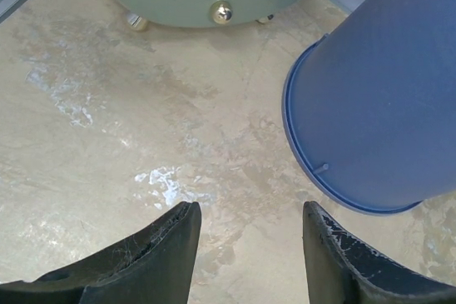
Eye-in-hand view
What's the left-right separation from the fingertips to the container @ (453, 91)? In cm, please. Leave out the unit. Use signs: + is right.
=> 13.5
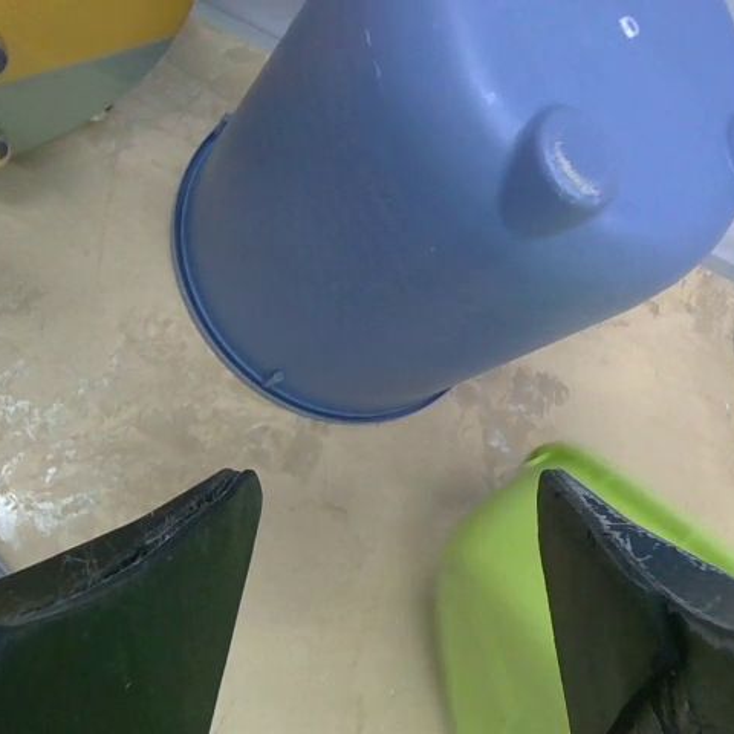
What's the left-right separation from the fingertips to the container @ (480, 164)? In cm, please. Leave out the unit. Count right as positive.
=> 2.4
